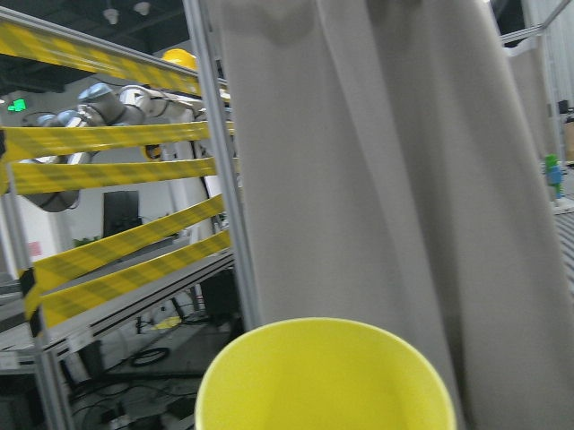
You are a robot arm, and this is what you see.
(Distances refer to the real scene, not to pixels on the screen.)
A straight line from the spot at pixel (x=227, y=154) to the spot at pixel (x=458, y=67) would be 17.9 inches long.
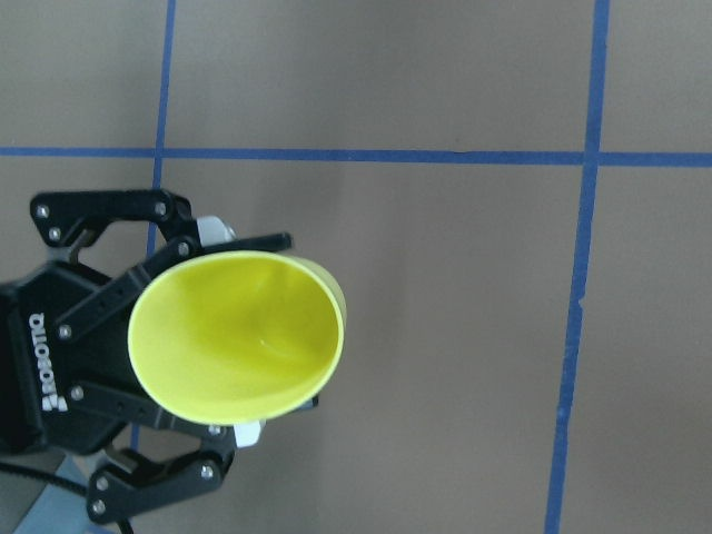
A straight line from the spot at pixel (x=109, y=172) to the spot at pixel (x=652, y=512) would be 22.0 inches long.
